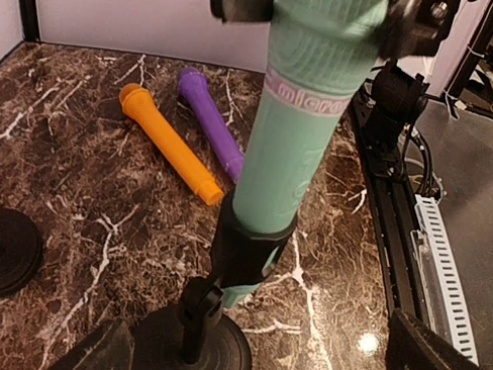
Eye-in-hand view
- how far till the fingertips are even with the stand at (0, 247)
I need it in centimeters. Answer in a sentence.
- I'd say 17 cm.
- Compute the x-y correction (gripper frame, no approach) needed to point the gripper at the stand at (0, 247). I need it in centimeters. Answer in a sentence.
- The gripper should go 28 cm left and 13 cm down.
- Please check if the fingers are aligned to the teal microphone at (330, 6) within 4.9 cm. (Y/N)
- N
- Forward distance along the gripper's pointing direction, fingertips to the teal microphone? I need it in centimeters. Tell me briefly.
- 4 cm ahead.
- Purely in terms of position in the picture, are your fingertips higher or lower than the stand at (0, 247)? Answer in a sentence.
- In the picture, the fingertips appear lower than the stand at (0, 247).
